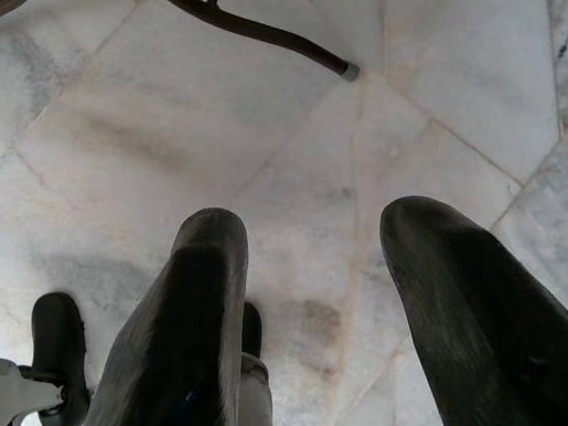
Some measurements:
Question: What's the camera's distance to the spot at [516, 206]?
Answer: 68.5 cm

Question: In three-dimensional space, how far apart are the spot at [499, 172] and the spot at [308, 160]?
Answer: 29.1 cm

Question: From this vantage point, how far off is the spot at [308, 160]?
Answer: 67.9 cm

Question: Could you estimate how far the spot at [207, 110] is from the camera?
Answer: 68.1 cm

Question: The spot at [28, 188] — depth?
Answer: 67.1 cm

